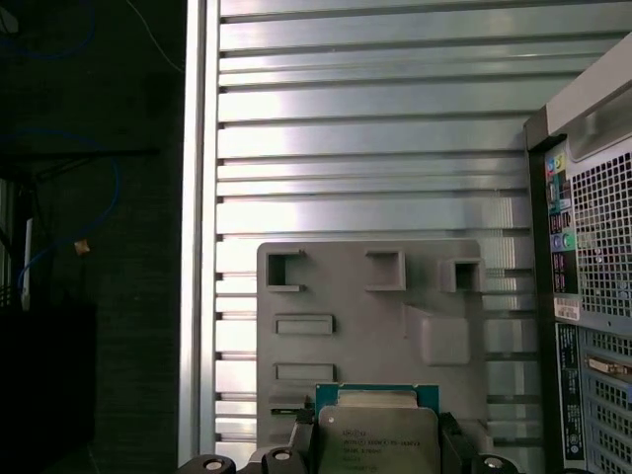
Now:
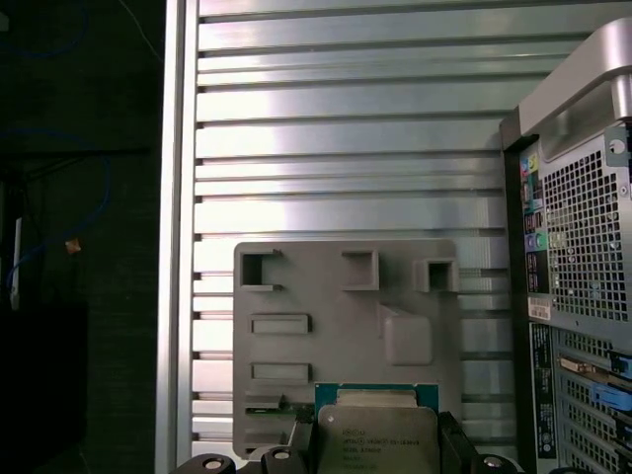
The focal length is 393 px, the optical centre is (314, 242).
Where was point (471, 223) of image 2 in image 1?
[494, 223]
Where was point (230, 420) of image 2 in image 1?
[254, 420]
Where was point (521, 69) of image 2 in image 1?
[545, 69]
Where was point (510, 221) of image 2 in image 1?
[535, 221]
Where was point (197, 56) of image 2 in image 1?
[219, 56]
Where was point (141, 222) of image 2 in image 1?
[150, 223]
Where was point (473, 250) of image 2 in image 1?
[497, 250]
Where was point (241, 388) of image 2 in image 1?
[265, 389]
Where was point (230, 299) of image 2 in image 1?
[253, 300]
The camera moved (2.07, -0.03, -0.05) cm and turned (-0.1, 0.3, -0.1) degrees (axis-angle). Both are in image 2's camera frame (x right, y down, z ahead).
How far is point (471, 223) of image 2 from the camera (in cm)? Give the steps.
Match in image 1: (494, 223)
Lens distortion: small
Corrected for the turn = (494, 223) rotated by (0.1, -0.3, 0.1) degrees = (492, 223)
Parallax in x = 492 − 471 = 21 px
Pixels from centre = 492 − 314 = 178 px
Depth = (focal length × move right − pixels from centre × move ahead) / parallax = (393 × 2.07 − 178 × (-0.05)) / 21 = (813.51 − (-8.9)) / 21 = 822.41 / 21 = 39.2 cm
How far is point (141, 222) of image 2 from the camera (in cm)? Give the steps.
Match in image 1: (150, 223)
Lens distortion: small
Corrected for the turn = (150, 223) rotated by (0.1, -0.3, 0.1) degrees = (148, 222)
Parallax in x = 148 − 141 = 7 px, too small to triangulate
Depth ≈ 129.0 cm
